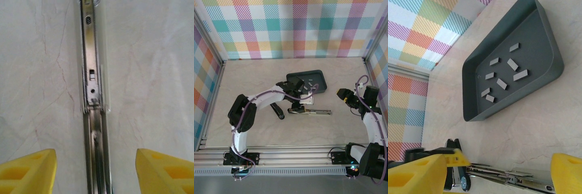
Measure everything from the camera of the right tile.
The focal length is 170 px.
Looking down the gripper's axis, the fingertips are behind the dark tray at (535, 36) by 28.1 cm.
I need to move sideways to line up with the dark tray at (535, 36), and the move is 7.6 cm to the right.
